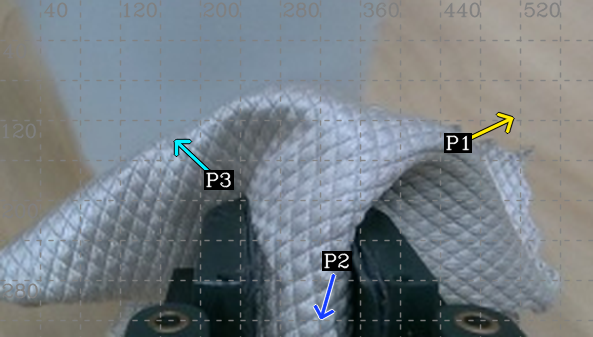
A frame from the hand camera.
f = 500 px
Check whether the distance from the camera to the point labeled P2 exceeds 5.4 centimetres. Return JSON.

{"estimate": true}

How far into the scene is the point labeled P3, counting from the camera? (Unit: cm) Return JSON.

{"estimate_cm": 9.1}

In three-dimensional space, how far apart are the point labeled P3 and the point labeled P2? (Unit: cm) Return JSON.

{"estimate_cm": 4.1}

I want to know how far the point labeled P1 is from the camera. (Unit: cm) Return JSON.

{"estimate_cm": 18.7}

